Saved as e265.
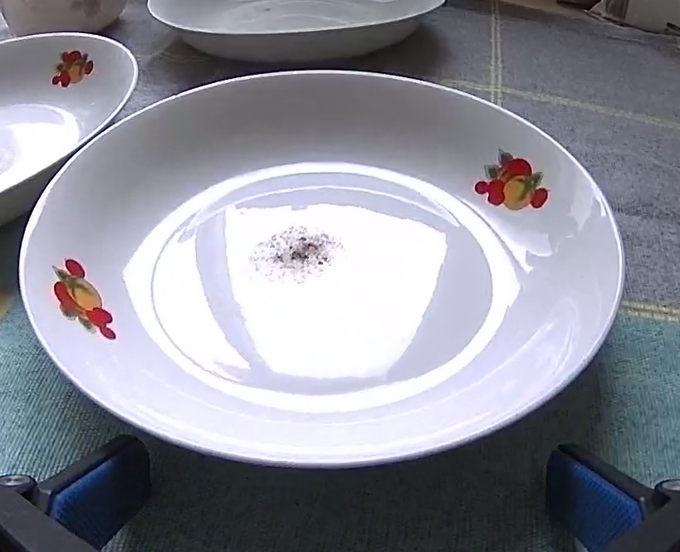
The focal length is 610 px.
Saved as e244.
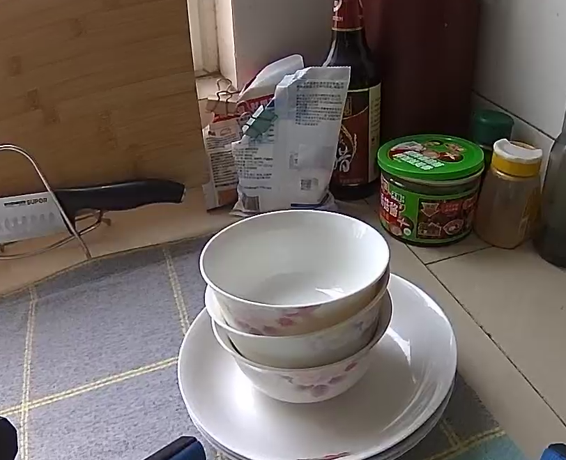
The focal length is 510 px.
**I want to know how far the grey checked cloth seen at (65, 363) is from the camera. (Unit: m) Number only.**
0.402

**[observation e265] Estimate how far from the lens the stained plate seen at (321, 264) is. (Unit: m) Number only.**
0.202

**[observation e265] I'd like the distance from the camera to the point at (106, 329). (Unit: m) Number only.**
0.168

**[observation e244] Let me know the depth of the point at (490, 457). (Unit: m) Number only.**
0.287

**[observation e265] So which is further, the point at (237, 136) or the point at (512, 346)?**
point at (237, 136)

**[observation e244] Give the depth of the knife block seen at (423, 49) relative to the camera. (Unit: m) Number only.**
0.513

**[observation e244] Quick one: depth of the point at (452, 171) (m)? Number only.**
0.446

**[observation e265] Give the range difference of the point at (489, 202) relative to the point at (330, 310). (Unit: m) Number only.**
0.035

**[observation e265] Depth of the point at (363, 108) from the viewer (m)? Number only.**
0.246

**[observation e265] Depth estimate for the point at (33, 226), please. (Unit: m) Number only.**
0.173

